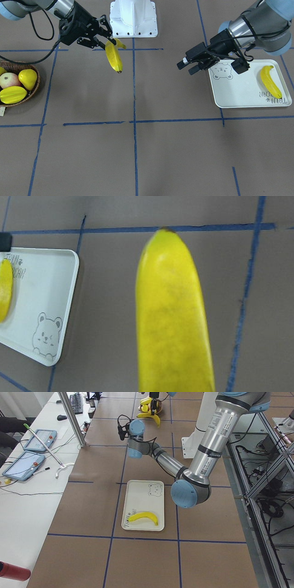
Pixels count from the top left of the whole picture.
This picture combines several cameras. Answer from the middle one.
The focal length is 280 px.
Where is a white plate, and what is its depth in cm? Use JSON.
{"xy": [38, 303], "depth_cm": 70.0}
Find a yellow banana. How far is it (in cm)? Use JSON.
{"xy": [174, 345], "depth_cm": 12.6}
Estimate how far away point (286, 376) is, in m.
0.350
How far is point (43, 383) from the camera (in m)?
0.641
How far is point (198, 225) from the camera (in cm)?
45.9
